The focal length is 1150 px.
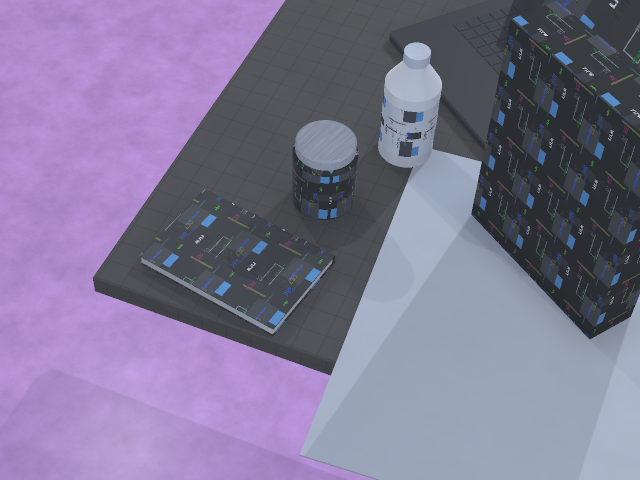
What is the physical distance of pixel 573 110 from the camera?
3.552 feet

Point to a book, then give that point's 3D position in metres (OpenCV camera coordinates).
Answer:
(238, 261), at (-0.089, 0.023, 1.254)

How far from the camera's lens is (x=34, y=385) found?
6.436 feet

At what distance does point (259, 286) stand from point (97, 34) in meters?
1.494

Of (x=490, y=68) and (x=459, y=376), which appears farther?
(x=490, y=68)

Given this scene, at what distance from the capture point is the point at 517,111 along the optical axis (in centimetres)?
116.3

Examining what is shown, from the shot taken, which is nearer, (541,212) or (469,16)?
(541,212)

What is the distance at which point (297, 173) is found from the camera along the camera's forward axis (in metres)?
1.273

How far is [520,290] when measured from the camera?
1.256 meters

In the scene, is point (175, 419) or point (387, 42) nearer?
point (387, 42)

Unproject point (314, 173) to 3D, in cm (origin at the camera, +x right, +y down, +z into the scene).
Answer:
(-0.6, -7.3, 125.5)

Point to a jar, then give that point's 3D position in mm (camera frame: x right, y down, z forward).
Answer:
(324, 170), at (5, -76, 1250)

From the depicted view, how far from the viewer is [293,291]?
1230 millimetres

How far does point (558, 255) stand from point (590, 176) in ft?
0.420

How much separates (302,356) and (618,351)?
33.2 cm

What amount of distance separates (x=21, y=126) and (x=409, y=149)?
1.256m

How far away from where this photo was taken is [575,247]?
1170 mm

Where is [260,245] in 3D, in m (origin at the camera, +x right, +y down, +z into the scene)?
(-0.066, 0.006, 1.270)

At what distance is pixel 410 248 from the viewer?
128.9cm
